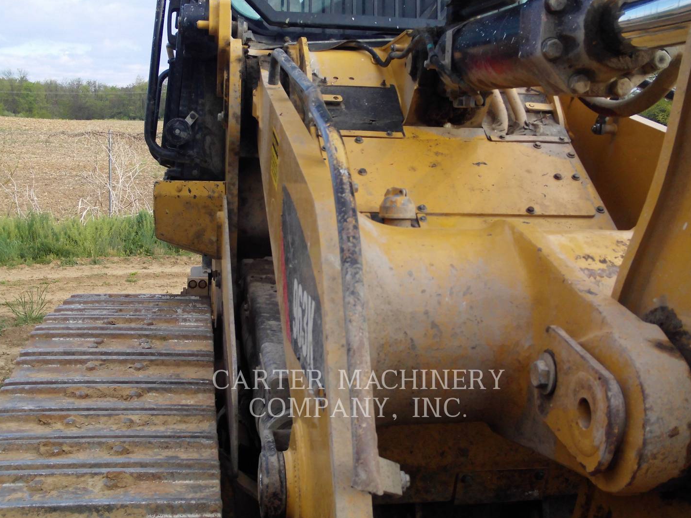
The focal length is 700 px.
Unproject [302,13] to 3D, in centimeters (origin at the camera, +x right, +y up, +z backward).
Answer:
(-22, 127, -363)

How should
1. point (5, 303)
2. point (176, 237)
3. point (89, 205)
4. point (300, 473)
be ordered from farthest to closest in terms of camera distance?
point (89, 205)
point (5, 303)
point (176, 237)
point (300, 473)

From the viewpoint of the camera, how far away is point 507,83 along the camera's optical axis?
6.15 ft

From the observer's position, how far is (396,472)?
1.31 m

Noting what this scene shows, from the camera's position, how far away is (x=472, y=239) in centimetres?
169

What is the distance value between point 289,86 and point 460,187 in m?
0.70

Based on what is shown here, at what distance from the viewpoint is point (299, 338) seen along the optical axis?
5.59 feet

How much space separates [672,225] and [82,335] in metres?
2.43

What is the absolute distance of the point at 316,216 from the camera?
1.54 m

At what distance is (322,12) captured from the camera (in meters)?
3.68

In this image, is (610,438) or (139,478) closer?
(610,438)

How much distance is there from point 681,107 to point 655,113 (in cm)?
1047

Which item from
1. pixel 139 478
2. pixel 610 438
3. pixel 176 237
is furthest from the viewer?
pixel 176 237

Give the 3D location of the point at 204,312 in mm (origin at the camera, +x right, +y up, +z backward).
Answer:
(-671, -257, -3340)

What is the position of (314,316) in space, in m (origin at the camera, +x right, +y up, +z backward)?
(-0.07, -0.13, -1.53)

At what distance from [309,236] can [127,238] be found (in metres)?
8.72

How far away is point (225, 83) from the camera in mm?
3074

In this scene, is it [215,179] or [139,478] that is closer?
[139,478]

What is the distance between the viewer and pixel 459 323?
5.13 feet

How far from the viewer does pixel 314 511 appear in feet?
5.04

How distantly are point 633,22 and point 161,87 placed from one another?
2.84 meters

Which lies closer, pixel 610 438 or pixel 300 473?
pixel 610 438

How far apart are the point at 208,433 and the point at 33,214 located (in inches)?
335
